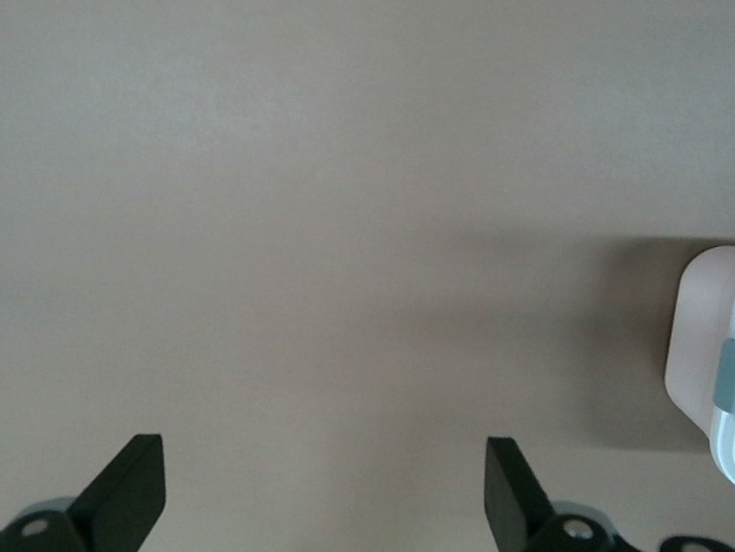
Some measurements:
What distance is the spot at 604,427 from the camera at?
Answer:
0.661 metres
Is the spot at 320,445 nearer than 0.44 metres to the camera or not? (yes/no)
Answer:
no
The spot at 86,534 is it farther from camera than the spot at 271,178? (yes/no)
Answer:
no
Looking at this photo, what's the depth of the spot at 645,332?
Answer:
0.636 metres
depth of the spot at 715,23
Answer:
0.566 metres
